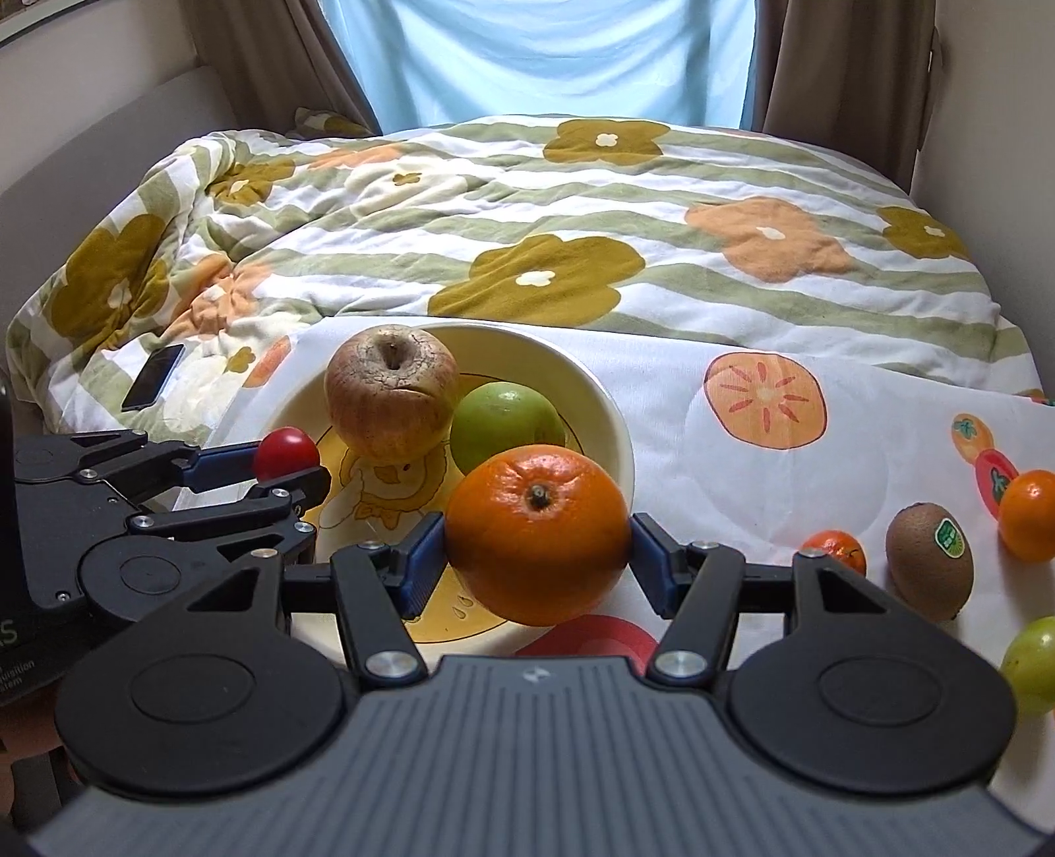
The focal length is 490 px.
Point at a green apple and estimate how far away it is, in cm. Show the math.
Pixel: (503, 414)
Edges: (450, 436), (553, 406)
Size in the image = √((553 - 450)² + (436 - 406)²) = 107 px
Actual size ≈ 5.0 cm
Distance from the camera = focal length · actual size / size in the image = 490 · 5.0 / 107 = 22.9 cm
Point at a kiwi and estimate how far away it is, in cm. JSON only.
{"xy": [928, 552], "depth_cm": 17.1}
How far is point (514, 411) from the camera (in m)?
0.221
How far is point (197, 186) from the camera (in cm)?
76.5
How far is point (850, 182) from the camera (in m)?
0.855
